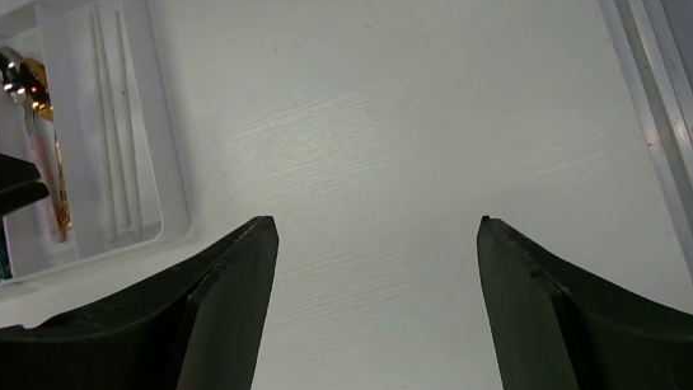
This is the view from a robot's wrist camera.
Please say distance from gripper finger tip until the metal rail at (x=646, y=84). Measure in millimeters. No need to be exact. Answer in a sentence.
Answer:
Measured at the fingertips, my distance to the metal rail at (x=646, y=84) is 308 mm.
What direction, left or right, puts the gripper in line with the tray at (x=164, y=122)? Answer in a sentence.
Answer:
To grasp the tray at (x=164, y=122), the jaws have to slide left.
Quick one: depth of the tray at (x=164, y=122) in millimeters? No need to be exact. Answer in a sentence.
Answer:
From the look of it, the tray at (x=164, y=122) is 471 mm from the camera.
